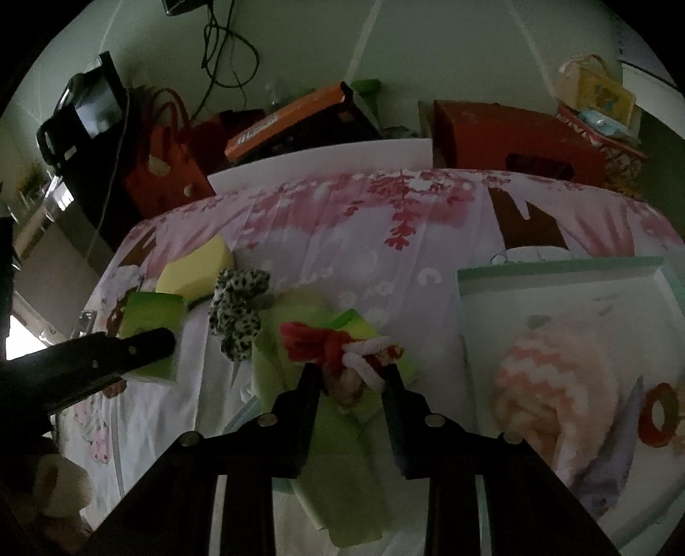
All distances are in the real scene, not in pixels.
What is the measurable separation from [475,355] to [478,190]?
222 mm

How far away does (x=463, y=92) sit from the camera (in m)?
0.434

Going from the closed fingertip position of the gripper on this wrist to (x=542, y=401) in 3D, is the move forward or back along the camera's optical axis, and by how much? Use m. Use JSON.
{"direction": "back", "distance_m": 0.024}

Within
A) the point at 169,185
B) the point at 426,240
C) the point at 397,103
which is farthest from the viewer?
the point at 397,103

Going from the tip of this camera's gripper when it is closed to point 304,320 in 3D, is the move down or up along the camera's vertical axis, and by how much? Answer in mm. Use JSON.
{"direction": "up", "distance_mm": 23}

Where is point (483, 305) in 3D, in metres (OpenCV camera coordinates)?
(0.108, 0.003, 0.188)

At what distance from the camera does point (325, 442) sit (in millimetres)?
131

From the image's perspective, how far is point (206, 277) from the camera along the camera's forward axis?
0.755ft

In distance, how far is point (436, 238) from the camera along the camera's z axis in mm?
244

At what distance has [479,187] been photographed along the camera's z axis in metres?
0.282

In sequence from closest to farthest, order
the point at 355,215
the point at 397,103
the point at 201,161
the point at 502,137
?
1. the point at 355,215
2. the point at 502,137
3. the point at 201,161
4. the point at 397,103

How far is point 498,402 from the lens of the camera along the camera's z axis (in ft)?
0.441

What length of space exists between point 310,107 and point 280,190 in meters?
0.137

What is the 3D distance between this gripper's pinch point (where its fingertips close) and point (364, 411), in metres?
0.038

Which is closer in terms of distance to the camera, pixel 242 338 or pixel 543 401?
pixel 543 401

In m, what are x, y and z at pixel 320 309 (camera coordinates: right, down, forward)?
(-0.020, 0.006, 0.203)

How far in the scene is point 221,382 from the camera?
19.3 cm

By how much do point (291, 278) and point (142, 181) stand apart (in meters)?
0.549

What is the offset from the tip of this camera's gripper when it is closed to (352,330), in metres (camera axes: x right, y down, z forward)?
(0.002, -0.018, 0.042)

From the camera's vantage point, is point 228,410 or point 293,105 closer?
point 228,410

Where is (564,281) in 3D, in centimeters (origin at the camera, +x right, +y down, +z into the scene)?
(19.3, -1.8, 17.4)

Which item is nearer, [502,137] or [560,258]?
[560,258]

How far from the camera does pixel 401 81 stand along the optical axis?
0.453 metres

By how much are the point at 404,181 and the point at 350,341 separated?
269mm

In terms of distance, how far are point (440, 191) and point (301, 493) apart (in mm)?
326

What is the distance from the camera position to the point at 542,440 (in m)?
0.106

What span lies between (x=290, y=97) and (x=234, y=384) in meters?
0.653
